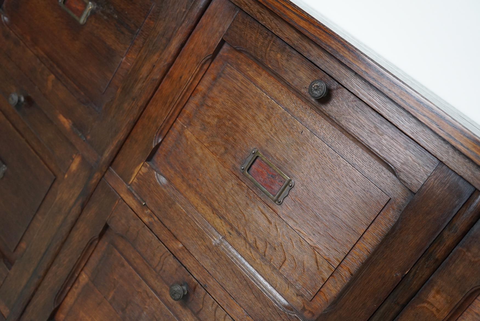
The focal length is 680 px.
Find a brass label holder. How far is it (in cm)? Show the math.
Pixel: (276, 170)
Edge pixels: (247, 157), (286, 195)
Span in pixels = √((286 − 247)² + (195 − 157)²) = 54 px
Real span ≈ 6.8 cm
Distance from the camera = focal length × real span ÷ span in pixels = 680 × 6.8 ÷ 54 = 85.6 cm
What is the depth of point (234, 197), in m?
0.864
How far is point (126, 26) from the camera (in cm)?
95.8
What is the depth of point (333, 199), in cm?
80.6
